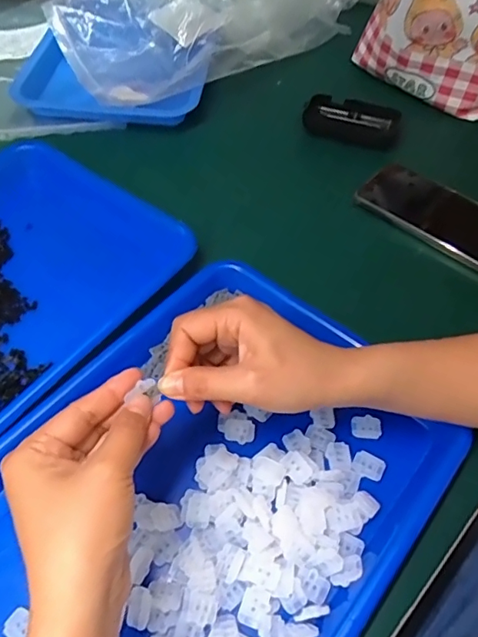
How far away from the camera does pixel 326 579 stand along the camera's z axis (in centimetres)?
31.4

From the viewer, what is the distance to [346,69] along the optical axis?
64.2 centimetres

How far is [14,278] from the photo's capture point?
44.7cm

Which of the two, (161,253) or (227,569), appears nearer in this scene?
(227,569)

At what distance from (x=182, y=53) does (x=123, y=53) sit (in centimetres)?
8.2

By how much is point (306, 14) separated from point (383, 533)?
68.0 centimetres

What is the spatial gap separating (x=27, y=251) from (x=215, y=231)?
241mm

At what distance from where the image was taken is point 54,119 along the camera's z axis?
57.7 cm

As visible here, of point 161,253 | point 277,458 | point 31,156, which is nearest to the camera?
point 277,458

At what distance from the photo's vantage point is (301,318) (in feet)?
1.351

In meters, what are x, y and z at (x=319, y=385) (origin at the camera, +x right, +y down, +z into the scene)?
(0.046, 0.039, 0.291)

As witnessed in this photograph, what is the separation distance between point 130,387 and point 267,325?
0.087m

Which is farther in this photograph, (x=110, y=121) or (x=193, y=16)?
(x=193, y=16)

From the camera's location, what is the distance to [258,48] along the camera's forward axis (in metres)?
0.639

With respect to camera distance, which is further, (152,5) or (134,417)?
(152,5)

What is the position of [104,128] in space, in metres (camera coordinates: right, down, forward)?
(-0.152, -0.216, 0.572)

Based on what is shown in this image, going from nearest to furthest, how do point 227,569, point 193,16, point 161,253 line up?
point 227,569, point 161,253, point 193,16

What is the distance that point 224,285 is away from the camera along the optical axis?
0.433 metres

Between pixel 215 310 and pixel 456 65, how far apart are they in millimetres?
461

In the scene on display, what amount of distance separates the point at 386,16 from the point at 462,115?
14.6cm

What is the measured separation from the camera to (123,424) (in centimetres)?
26.9

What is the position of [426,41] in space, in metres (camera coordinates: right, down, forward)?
(0.206, -0.305, 0.554)

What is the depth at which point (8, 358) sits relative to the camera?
1.315ft
